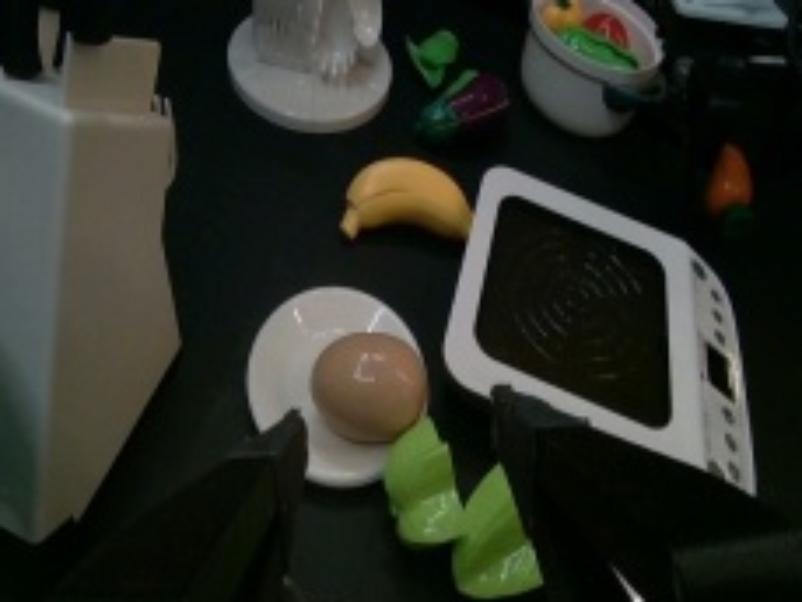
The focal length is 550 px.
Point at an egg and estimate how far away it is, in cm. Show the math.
Location: (369, 386)
Endpoints: (313, 390), (425, 390)
Size in pixels = 425 - 313 = 112 px
Actual size ≈ 5.2 cm
Distance from the camera = focal length × actual size / size in pixels = 550 × 5.2 / 112 = 25.5 cm
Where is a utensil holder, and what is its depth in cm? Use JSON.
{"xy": [306, 26], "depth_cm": 37.5}
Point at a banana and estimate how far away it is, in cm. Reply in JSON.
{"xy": [408, 201], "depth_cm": 33.0}
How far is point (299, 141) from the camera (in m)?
0.37
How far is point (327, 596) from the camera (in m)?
0.23
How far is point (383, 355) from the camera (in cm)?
25.4
